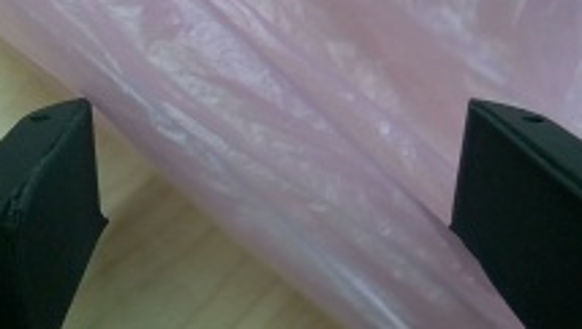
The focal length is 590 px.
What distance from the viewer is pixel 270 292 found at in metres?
0.129

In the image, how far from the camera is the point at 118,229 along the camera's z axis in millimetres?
124

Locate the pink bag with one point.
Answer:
[414,12]

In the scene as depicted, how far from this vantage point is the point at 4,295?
6.8cm

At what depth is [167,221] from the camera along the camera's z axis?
12.3 centimetres

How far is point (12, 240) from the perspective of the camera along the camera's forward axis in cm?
6.6

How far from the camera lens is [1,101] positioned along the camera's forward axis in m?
0.125

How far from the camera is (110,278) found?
12.2cm

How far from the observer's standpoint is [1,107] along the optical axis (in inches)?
4.89
